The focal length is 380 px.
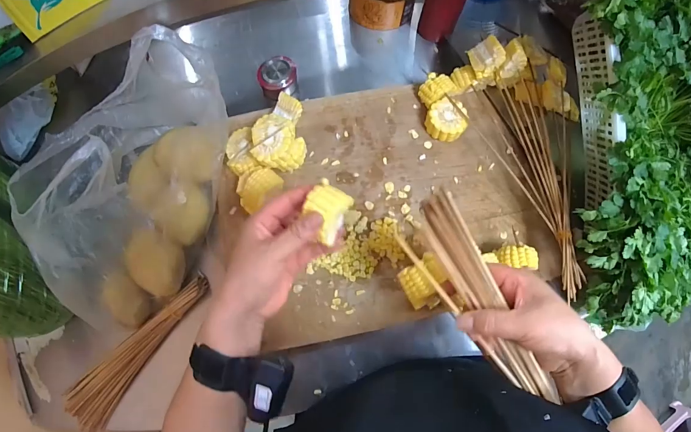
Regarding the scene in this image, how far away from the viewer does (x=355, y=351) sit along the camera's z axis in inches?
19.49

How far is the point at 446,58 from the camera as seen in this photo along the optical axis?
608mm

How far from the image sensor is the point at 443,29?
22.40 inches

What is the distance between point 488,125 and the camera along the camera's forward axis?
525 mm

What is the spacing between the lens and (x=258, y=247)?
317mm

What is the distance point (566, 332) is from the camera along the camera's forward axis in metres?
0.243

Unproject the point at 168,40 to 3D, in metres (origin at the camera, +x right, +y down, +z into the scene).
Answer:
(-0.179, -0.160, 0.302)

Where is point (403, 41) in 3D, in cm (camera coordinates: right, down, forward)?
(9.4, -31.6, 62.2)

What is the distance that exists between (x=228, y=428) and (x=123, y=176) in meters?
0.398

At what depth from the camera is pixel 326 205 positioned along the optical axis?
326 mm

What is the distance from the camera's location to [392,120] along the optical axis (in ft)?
1.736

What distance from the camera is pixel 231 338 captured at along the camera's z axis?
30.5 cm

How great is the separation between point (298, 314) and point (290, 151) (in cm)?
20.6

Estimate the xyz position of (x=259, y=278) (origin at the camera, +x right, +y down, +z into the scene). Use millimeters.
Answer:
(-75, 53, 313)

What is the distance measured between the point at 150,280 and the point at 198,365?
7.96 inches
